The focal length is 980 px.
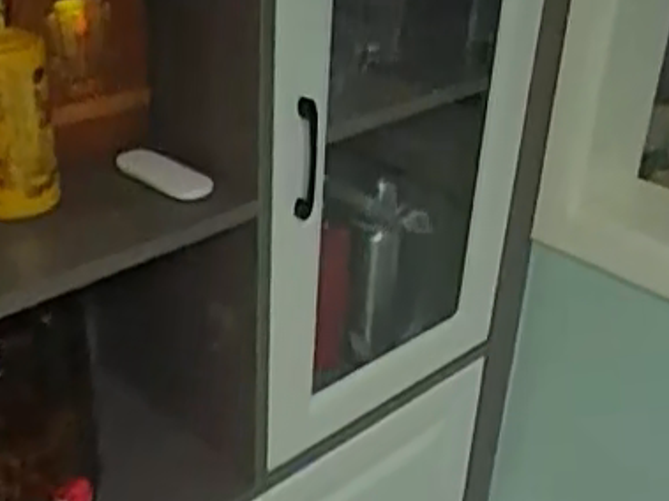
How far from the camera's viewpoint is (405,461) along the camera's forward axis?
125.8 cm

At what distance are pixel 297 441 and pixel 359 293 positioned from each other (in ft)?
0.689

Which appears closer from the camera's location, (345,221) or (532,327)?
(345,221)

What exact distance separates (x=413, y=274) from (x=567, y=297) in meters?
0.210

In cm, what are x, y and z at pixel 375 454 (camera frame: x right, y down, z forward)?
(5.0, 25.1, 120.1)

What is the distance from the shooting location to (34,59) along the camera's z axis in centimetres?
76.6

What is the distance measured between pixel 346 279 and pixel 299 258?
0.818ft

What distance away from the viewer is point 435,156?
112.8 cm

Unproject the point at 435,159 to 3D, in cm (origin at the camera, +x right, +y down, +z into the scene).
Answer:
(11.7, -10.5, 113.3)

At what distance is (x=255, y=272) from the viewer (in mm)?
939

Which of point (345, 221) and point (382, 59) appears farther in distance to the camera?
point (345, 221)

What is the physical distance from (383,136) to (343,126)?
5.3 centimetres

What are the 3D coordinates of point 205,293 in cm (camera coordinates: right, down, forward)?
(-12.7, 4.3, 97.2)

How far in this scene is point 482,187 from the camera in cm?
121.9

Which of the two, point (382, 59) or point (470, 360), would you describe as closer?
point (382, 59)

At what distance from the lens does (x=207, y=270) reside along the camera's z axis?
948 mm

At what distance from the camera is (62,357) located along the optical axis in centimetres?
93.2

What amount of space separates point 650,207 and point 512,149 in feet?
0.613

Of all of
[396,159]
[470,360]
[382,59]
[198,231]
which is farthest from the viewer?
[470,360]

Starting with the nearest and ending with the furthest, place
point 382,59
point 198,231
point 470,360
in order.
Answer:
point 198,231 → point 382,59 → point 470,360

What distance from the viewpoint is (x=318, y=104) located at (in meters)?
0.833

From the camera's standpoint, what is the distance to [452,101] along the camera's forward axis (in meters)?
1.103

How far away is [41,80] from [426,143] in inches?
18.36
